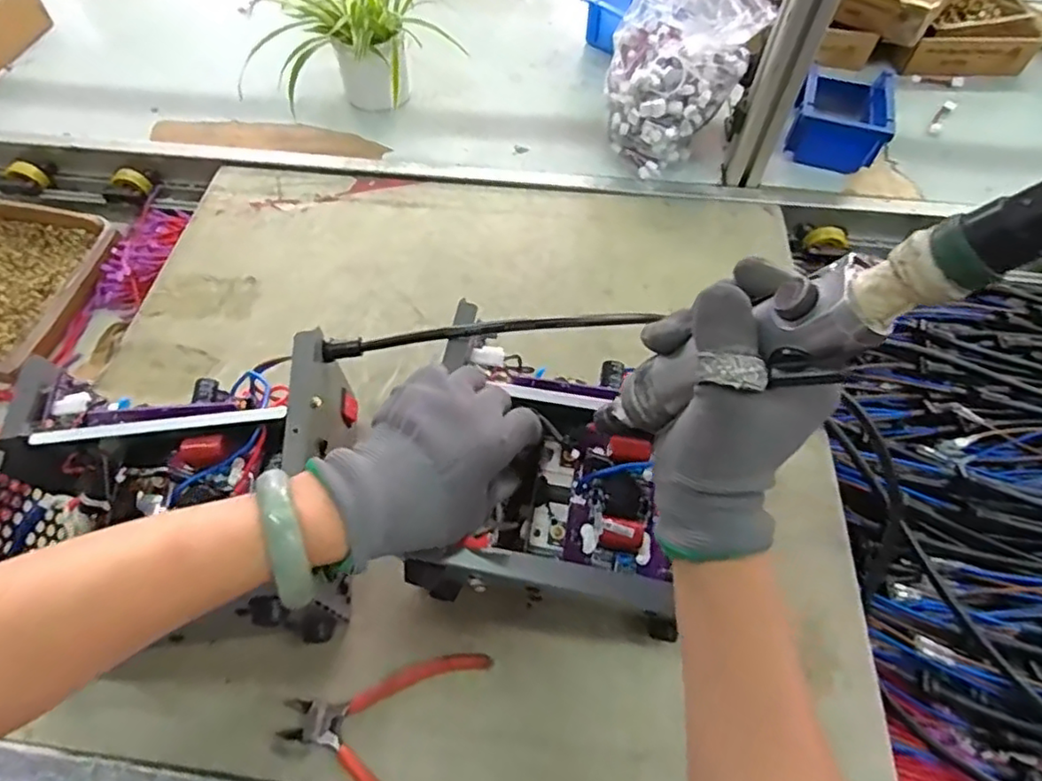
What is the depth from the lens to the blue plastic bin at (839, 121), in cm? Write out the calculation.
Edges: (788, 131), (895, 131)
True span across the line of sight ≈ 13.2 cm
Span in the image = 895 − 788 = 107 px
Focal length ≈ 620 px
Distance from the camera = focal length × true span ÷ span in the image = 620 × 13.2 ÷ 107 = 76.5 cm
